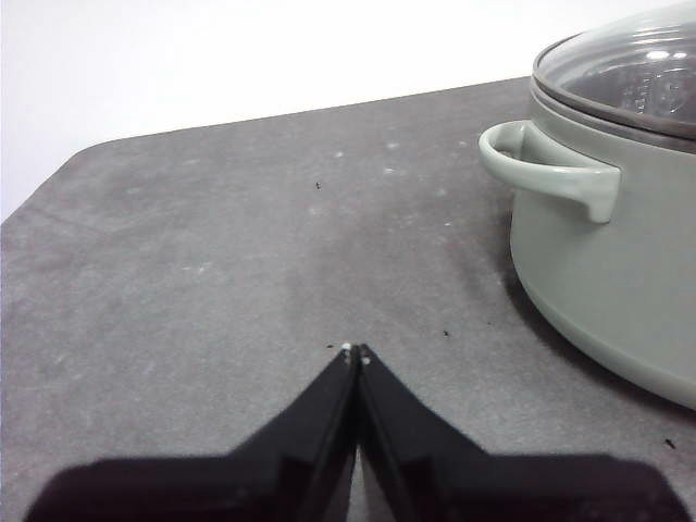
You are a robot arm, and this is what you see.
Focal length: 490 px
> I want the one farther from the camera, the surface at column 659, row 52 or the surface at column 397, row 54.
The surface at column 397, row 54
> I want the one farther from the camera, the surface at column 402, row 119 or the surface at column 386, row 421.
The surface at column 402, row 119
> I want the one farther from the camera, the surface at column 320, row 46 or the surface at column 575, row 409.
The surface at column 320, row 46
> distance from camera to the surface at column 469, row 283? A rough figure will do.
348mm
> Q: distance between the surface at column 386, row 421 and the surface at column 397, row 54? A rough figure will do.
707mm
